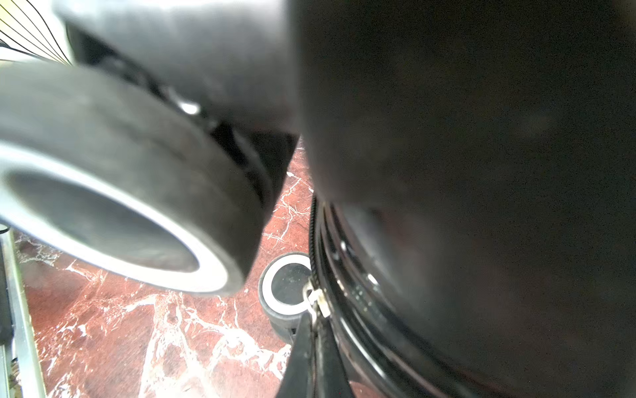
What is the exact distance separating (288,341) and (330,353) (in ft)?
0.437

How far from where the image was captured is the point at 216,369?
0.611 ft

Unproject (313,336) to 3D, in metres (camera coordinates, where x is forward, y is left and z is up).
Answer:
(0.078, 0.000, -0.046)

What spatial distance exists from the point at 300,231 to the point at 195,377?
0.152 m

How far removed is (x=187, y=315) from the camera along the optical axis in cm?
21.8

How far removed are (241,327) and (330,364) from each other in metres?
0.168

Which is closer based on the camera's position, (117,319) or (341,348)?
(341,348)

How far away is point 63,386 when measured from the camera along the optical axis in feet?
0.633

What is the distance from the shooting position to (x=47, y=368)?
204 mm

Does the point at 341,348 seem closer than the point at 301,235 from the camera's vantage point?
Yes

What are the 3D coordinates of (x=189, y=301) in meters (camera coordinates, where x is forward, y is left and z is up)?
(0.225, 0.124, -0.099)

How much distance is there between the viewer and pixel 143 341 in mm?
208

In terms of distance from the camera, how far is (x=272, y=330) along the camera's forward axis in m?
0.200

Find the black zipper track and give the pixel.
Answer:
[312,235]

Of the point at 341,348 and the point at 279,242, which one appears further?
the point at 279,242

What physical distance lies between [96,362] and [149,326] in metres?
0.046

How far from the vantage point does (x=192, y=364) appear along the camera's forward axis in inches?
7.51

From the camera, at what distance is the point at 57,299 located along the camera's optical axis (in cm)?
24.7
